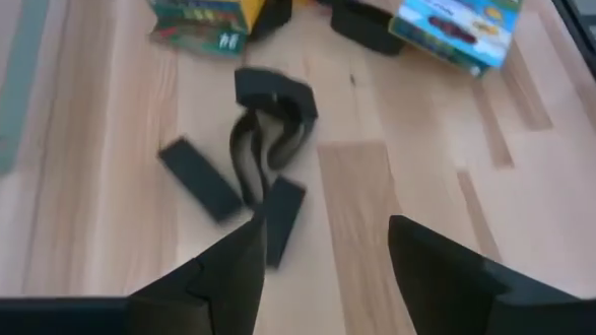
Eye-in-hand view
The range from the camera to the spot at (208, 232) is 19 cm.
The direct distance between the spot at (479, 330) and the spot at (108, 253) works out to 18 cm.
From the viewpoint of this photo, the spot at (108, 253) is 18 cm away.
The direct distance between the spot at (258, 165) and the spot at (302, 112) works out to 4 cm.
